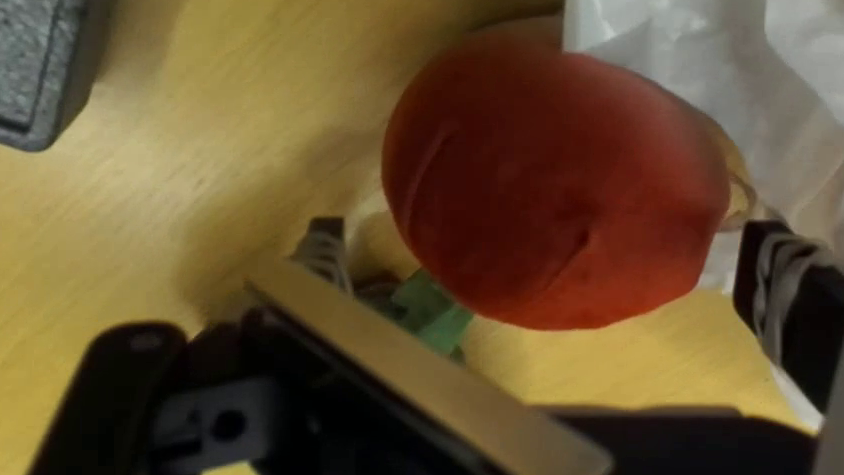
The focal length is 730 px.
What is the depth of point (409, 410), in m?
0.085
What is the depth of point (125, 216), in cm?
23.8
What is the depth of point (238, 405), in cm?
11.1
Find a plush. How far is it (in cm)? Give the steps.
Location: (555, 166)
Edges: (386, 132), (708, 247)
Size in pixels = √((708 − 386)² + (247 − 132)²) = 342 px
True size ≈ 7.9 cm
Distance = focal length × true size / size in pixels = 730 × 7.9 / 342 = 16.9 cm
